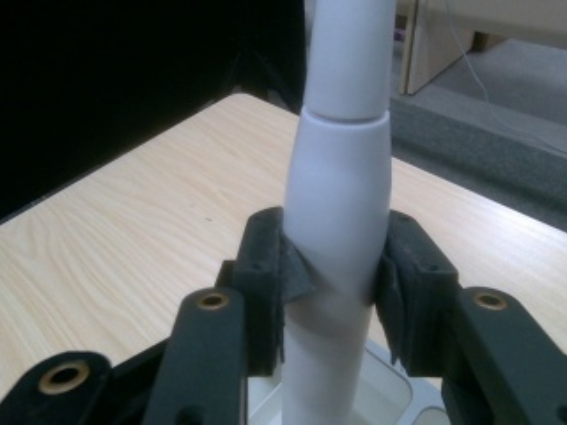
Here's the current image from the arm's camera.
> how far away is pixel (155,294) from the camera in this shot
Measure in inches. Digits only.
13.9
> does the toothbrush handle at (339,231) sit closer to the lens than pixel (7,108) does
yes
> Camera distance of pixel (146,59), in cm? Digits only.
80.1
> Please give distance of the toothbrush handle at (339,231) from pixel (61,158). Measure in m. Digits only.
0.776
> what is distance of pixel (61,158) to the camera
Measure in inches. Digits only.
28.5
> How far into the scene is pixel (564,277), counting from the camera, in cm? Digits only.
32.7
